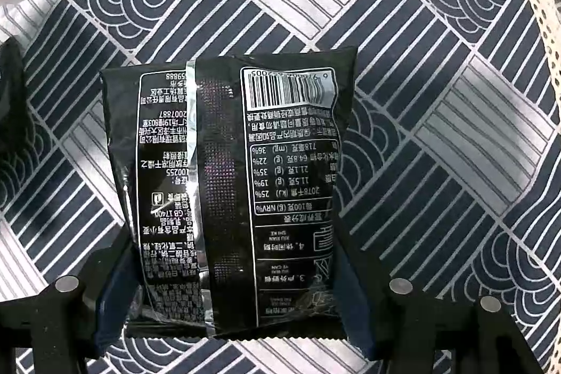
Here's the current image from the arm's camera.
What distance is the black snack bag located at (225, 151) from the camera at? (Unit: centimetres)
Close to 9.7 centimetres.

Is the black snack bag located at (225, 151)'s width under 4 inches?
yes

